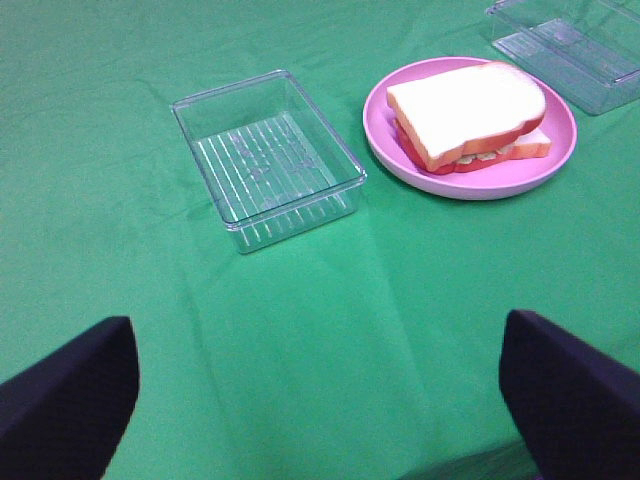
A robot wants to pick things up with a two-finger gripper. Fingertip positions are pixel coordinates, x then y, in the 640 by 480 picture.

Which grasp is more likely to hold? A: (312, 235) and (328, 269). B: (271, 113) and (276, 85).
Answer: B

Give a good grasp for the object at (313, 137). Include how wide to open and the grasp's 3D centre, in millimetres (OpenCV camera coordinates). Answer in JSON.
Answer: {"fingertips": [[302, 152], [340, 128]], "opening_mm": 52, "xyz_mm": [4, -80, 507]}

